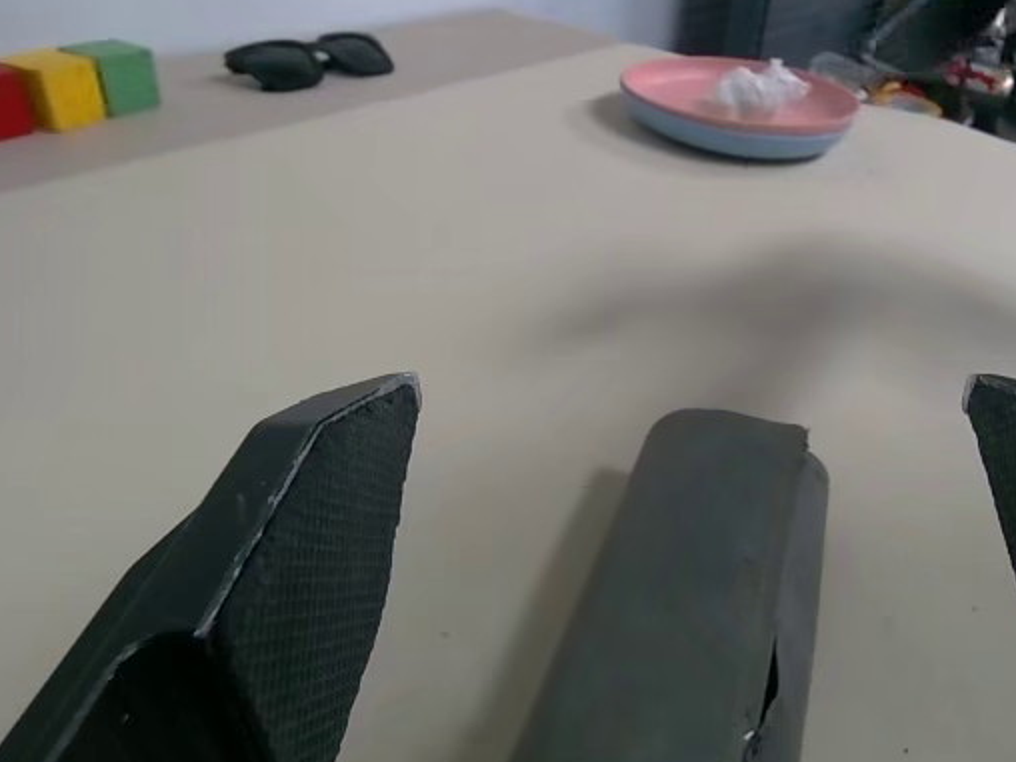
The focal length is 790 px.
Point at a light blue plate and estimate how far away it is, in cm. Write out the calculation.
Position in the image: (755, 147)
Edge pixels: (633, 114), (825, 152)
Span in the image = √((825 − 633)² + (152 − 114)²) = 196 px
Physical span ≈ 14.7 cm
Distance from the camera = focal length × physical span ÷ span in the image = 790 × 14.7 ÷ 196 = 59.2 cm
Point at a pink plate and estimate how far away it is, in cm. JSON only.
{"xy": [681, 87], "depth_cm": 69.3}
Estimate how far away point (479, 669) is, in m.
0.193
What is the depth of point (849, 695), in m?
0.199
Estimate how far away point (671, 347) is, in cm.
33.9
